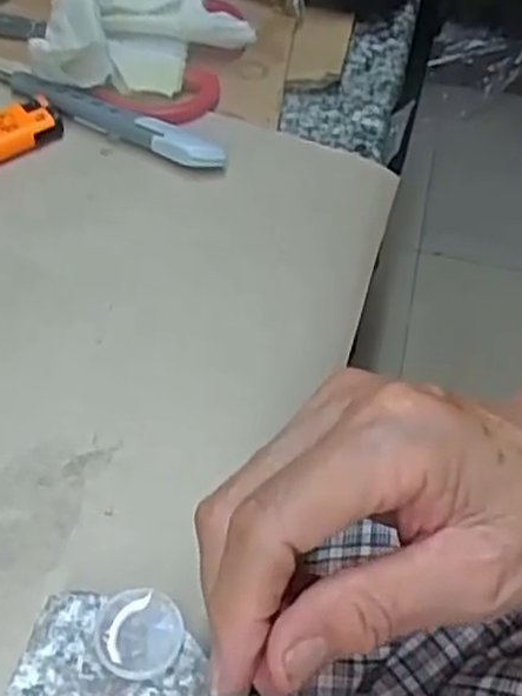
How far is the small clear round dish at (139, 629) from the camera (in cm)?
26.0
